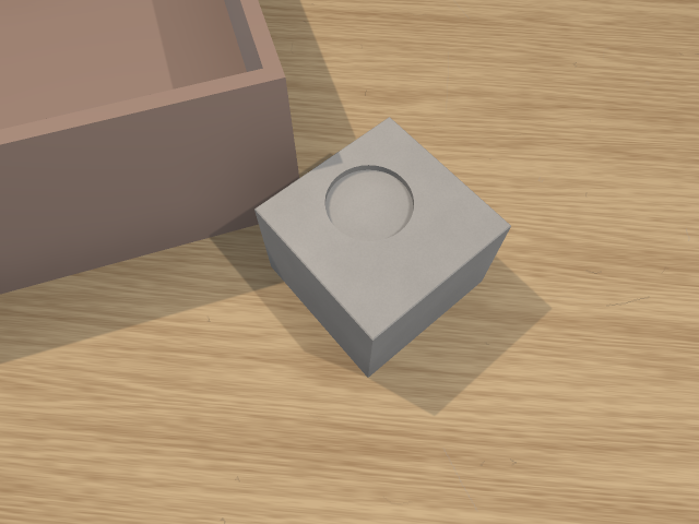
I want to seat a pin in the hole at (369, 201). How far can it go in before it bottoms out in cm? 0.4
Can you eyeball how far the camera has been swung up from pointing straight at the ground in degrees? 26
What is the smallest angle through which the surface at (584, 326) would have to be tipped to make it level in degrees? 0
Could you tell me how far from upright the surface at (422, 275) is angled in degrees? 90
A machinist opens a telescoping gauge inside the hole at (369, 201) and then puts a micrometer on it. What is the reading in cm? 3.8
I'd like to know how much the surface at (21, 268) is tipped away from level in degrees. 90
